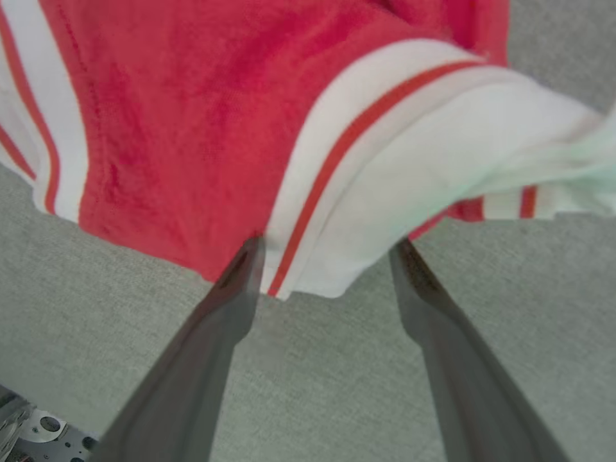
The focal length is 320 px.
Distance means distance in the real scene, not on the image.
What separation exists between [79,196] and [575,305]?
0.208m

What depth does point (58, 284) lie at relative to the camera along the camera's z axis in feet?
0.448

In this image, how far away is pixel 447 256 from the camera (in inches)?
4.83

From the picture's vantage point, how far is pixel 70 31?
102 millimetres

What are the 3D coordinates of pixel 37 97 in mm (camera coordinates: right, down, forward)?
(-94, -46, 107)

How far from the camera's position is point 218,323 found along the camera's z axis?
0.076m

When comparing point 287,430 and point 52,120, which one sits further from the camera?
point 287,430

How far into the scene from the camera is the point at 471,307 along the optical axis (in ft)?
0.419

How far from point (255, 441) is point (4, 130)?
0.545 ft

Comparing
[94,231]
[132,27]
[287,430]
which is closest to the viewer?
[132,27]

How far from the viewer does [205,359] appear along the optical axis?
68 millimetres

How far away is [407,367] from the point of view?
0.444ft

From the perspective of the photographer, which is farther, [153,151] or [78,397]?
[78,397]

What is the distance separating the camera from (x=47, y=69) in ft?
0.343

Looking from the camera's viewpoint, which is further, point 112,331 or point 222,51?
point 112,331

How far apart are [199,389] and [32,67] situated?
11.9cm

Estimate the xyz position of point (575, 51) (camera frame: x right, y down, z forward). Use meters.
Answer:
(0.099, -0.067, 0.106)

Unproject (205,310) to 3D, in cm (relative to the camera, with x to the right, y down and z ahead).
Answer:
(-2.5, 2.0, 7.9)

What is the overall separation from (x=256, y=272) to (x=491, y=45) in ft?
0.356

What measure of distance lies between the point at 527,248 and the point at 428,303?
76 mm

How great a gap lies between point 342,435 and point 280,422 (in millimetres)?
30

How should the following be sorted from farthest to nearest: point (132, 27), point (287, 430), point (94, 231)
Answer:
point (287, 430) → point (94, 231) → point (132, 27)

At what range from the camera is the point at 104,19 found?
0.340 ft
